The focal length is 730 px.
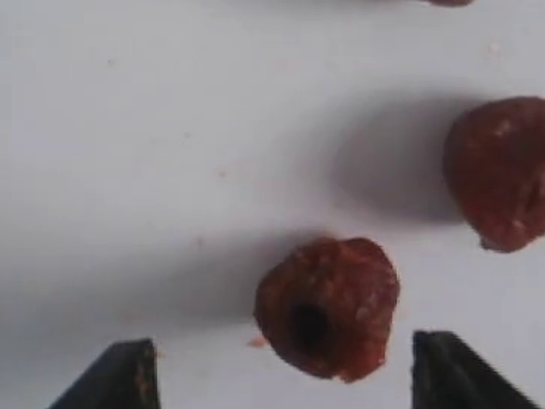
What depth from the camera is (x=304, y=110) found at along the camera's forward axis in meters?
0.141

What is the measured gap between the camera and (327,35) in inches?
5.35

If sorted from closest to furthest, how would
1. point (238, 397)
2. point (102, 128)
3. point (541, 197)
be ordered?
point (541, 197), point (102, 128), point (238, 397)

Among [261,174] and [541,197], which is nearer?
[541,197]

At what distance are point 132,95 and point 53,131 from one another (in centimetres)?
1.7

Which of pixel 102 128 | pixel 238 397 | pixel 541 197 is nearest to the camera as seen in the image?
pixel 541 197

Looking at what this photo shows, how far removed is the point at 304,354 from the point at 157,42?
0.063 meters

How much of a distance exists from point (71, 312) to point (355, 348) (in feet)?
0.202

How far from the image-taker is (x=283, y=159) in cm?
14.4

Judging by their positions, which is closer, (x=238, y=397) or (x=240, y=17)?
(x=240, y=17)

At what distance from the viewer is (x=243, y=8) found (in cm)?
13.4

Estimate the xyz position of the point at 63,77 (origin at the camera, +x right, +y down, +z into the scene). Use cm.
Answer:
(-3.9, -2.4, 13.8)

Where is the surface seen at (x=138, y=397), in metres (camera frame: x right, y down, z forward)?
(-0.019, 0.027, 0.105)

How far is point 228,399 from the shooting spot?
163mm

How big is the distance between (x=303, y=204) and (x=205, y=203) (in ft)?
0.064

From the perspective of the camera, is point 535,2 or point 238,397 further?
point 238,397

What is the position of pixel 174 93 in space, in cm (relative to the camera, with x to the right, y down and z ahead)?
(-1.9, -2.1, 13.9)

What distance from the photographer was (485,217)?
0.408ft

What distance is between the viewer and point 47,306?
0.154 metres

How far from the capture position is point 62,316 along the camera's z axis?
0.509ft

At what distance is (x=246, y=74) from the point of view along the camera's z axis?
0.453 feet
